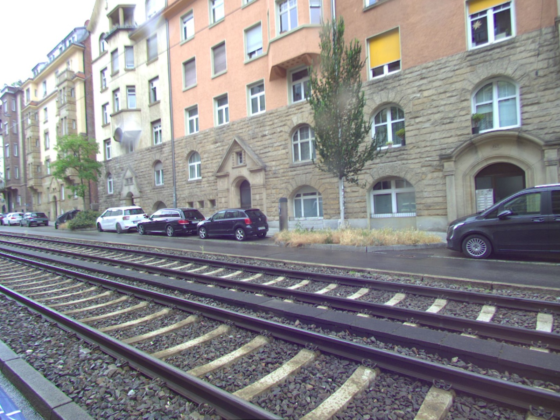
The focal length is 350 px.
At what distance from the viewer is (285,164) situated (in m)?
19.4

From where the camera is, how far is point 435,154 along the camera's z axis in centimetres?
1472

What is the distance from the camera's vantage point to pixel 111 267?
9.14m

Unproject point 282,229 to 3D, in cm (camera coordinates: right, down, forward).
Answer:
(9, 90, 1669)

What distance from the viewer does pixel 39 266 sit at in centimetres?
944

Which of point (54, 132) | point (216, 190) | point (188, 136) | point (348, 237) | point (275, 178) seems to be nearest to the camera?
point (348, 237)

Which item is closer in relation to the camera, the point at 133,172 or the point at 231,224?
the point at 231,224

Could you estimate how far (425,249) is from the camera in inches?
454

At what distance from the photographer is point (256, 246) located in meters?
14.0

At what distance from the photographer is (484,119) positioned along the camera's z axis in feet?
46.6

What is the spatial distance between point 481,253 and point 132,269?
9401mm

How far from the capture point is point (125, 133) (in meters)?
28.6

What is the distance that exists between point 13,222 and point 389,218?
131ft

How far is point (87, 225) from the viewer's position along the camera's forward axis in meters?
26.1

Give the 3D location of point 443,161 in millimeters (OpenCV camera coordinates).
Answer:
(6523, -1902, 14288)

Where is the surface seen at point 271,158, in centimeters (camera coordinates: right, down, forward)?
(-52, -290, 2009)

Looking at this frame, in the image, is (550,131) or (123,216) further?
(123,216)

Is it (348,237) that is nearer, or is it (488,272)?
(488,272)

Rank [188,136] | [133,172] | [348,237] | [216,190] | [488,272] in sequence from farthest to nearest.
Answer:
1. [133,172]
2. [188,136]
3. [216,190]
4. [348,237]
5. [488,272]

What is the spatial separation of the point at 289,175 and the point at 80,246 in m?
10.8

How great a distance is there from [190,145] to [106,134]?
1307 centimetres

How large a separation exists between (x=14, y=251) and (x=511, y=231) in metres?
16.5

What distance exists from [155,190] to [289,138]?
13.4 m
